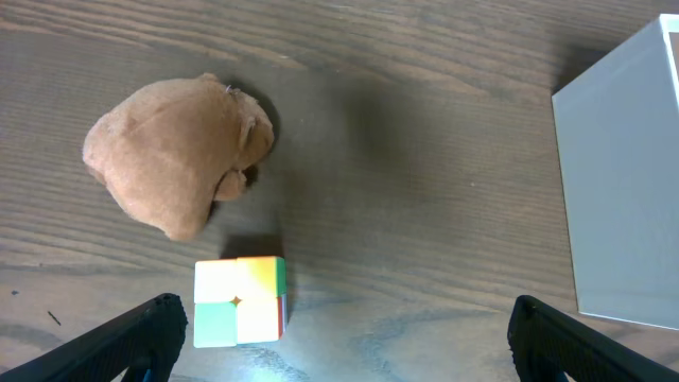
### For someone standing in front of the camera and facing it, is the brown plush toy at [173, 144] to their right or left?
right

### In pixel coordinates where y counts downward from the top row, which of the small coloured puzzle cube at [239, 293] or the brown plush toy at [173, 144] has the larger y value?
the small coloured puzzle cube

